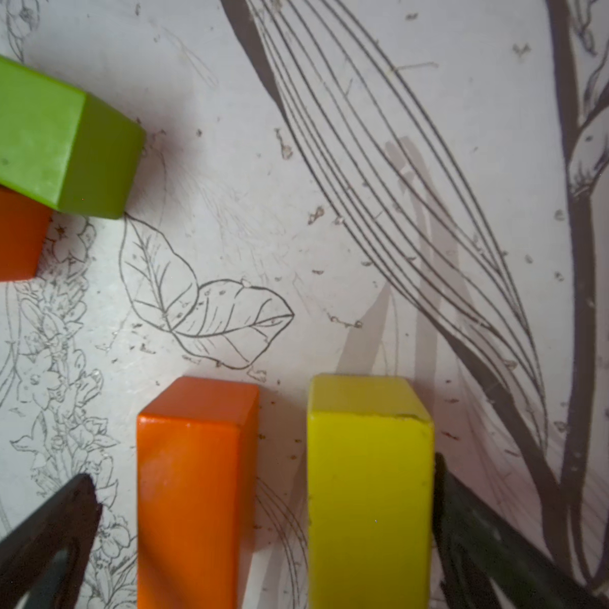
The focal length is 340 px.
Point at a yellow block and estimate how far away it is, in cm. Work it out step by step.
Location: (371, 428)
Edges: (308, 492), (432, 492)
Apparent size = 432 - 308 = 124 px
True size ≈ 2.9 cm
Depth = focal length · true size / apparent size = 340 · 2.9 / 124 = 8.0 cm
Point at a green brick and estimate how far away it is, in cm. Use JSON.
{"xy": [12, 123], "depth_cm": 9.0}
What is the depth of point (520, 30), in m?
0.094
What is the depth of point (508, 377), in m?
0.103
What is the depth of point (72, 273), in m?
0.125
